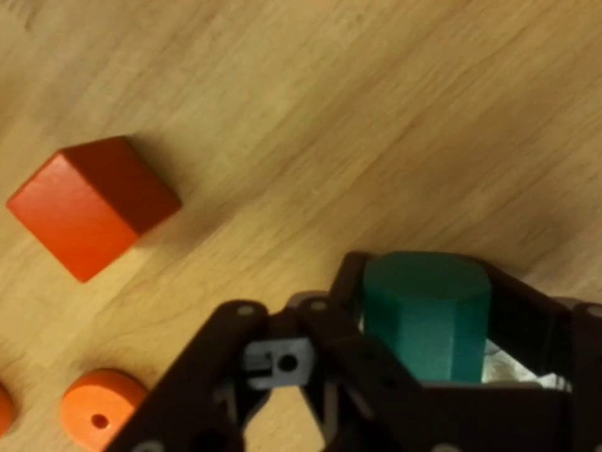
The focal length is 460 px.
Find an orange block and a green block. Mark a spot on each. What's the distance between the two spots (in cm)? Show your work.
Orange block: at (92, 208), depth ~ 13.2 cm
Green block: at (427, 314), depth ~ 12.9 cm
Offset in the image plane ~ 10.0 cm
Depth offset = 13.2 - 12.9 = 0.3 cm
Distance = sqrt(offset in the image plane**2 + depth offset**2) = sqrt(10.0**2 + 0.3**2) = 10.0 cm
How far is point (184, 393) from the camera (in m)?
0.091
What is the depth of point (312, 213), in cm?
16.0
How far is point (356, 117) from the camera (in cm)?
14.8
